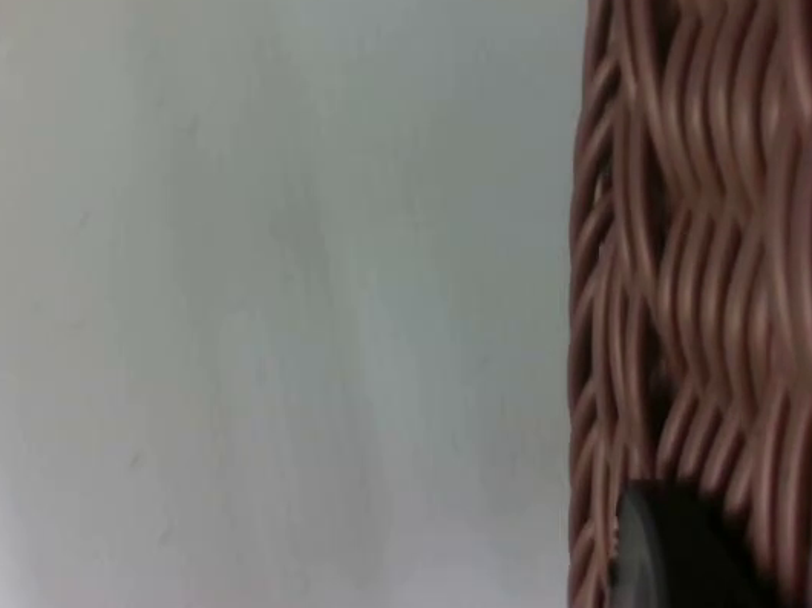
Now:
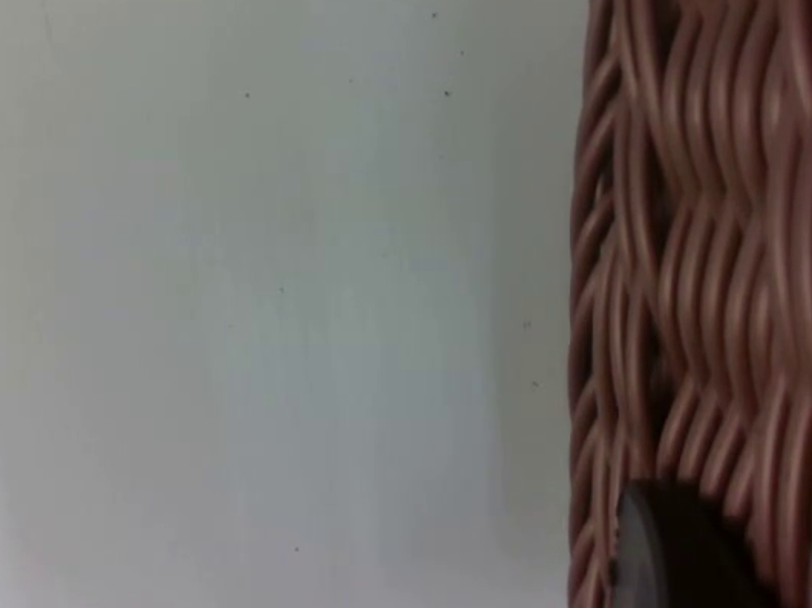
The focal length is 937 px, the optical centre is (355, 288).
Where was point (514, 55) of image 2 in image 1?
[236, 461]
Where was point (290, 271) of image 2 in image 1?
out of view
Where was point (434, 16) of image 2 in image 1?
[128, 447]
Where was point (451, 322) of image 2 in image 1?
out of view
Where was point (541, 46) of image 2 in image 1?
[269, 442]
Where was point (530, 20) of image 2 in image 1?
[251, 418]
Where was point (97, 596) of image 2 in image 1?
out of view
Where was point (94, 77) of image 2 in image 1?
out of view
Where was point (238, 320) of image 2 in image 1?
out of view
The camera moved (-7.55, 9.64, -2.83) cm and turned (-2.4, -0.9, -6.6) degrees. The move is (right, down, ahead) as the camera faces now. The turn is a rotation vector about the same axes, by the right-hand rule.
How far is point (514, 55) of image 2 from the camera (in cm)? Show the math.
Match in image 1: (236, 461)
Lens distortion: small
With the camera's turn undone = (236, 461) rotated by (2.4, 0.9, 6.6) degrees = (235, 407)
Parallax in y = 407 - 55 = 352 px
Pixels from centre = 407 - 288 = 119 px
Depth = (focal length * move down - pixels from centre * move ahead) / parallax = (937 * 9.64 - 119 * (-2.83)) / 352 = (9032.68 - (-336.77)) / 352 = 9369.45 / 352 = 26.6 cm
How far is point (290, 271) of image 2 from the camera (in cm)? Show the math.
Match in image 1: out of view, so can't triangulate
Depth by eye ≈ 24.7 cm
